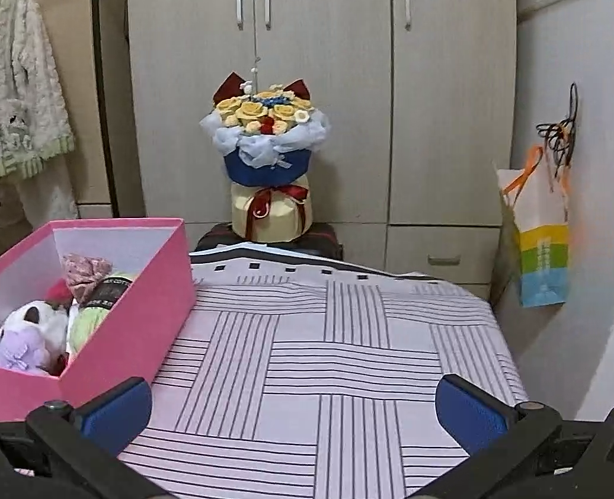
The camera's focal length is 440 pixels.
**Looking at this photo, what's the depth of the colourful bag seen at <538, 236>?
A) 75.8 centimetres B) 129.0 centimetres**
A

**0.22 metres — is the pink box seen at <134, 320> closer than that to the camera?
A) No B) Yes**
A

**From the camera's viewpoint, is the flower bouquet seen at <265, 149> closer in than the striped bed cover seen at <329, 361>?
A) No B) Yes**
A

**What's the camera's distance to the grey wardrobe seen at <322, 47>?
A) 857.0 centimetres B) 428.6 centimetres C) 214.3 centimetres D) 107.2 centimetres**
D

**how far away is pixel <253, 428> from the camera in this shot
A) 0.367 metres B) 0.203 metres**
A

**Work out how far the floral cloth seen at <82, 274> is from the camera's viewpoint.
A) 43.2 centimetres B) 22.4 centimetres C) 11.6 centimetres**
A

